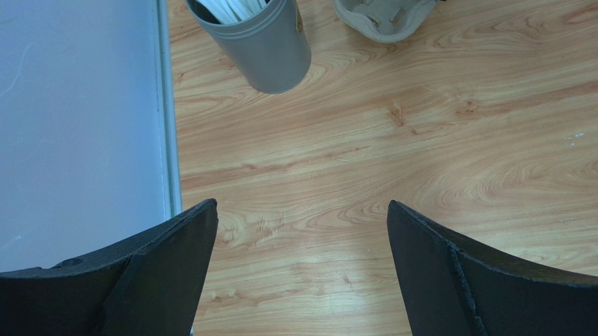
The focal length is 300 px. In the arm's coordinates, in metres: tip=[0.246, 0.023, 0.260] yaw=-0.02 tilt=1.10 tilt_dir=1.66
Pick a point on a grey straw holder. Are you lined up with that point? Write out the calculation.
Grey straw holder: at (262, 41)
Going straight down, the gripper lands at: (344, 226)
Offset right in the picture: about -0.074 m
Offset up in the picture: about 0.192 m
Picture right, in the arm's axes = (cos(yaw), sin(yaw)) = (cos(-0.02), sin(-0.02)) = (1.000, -0.020)
Picture up, in the arm's axes = (-sin(yaw), cos(yaw)) = (0.020, 1.000)
Move = offset right * picture right + offset up * picture up = -0.074 * (1.000, -0.020) + 0.192 * (0.020, 1.000) = (-0.070, 0.193) m
Goal = tip + move = (0.246, 0.023) + (-0.070, 0.193) = (0.176, 0.216) m
Distance to move = sqrt((-0.070)^2 + 0.193^2) = 0.205 m
Lined up (within 0.02 m)? 0.205 >= 0.02, so no
